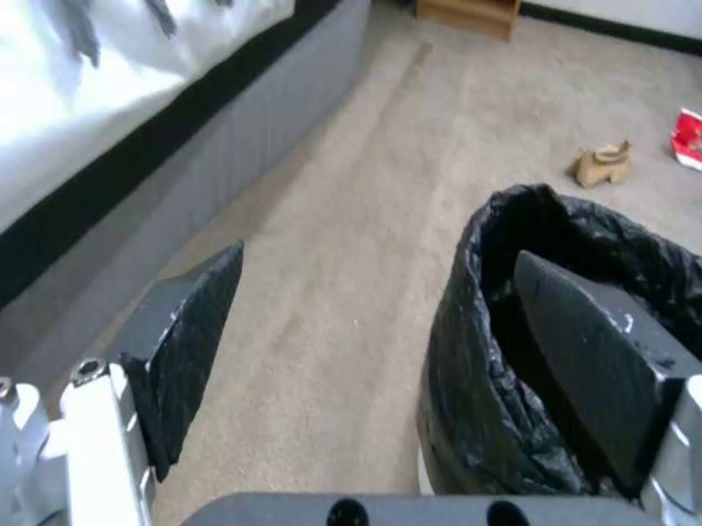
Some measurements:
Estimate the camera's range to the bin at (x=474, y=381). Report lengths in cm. 24.4 cm from the camera.
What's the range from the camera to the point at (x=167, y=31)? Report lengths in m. Looks like 0.351 m.
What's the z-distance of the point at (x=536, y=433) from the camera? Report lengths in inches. It's 8.5 in away.
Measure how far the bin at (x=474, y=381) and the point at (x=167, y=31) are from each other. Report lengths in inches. About 14.6 in.
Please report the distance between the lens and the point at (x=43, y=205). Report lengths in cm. The point at (x=43, y=205) sits about 34.6 cm away.
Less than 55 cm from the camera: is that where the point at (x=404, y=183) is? Nope.
